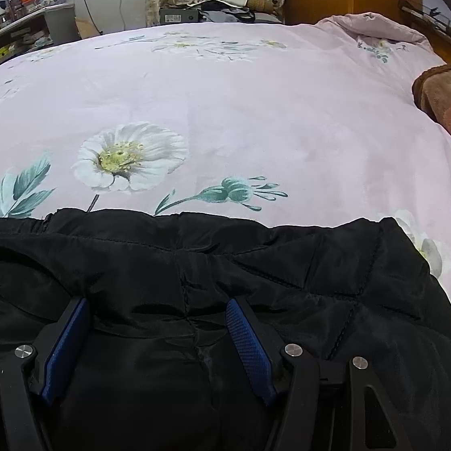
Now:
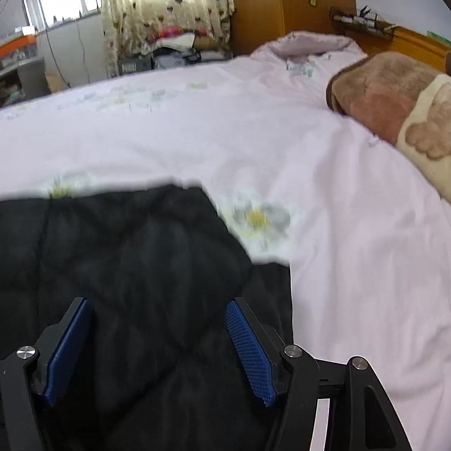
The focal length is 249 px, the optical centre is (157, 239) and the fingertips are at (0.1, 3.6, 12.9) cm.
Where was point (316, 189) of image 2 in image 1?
out of view
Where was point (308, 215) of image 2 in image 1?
out of view
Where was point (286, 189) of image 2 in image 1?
[429, 216]
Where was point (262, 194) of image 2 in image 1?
[415, 221]
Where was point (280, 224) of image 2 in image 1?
[434, 270]
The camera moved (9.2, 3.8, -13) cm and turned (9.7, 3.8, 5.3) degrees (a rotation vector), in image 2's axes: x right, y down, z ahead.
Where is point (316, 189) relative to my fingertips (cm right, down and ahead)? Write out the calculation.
Match in image 1: out of view, so can't triangulate
Estimated depth ≈ 25.9 cm
Right of the camera ≈ 19.7 cm
Down from the camera ≈ -6.2 cm
Offset = (right, down, depth) - fingertips = (19.7, -6.2, 25.9) - (0.1, 3.6, 12.9) = (19.6, -9.8, 13.0) cm
If I closed now, would that point be between the fingertips? no
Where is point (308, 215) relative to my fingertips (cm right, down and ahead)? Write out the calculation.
Match in image 1: out of view, so can't triangulate
Estimated depth ≈ 23.6 cm
Right of the camera ≈ 16.5 cm
Down from the camera ≈ -2.6 cm
Offset = (right, down, depth) - fingertips = (16.5, -2.6, 23.6) - (0.1, 3.6, 12.9) = (16.4, -6.2, 10.7) cm
If I closed now, would that point be between the fingertips? no
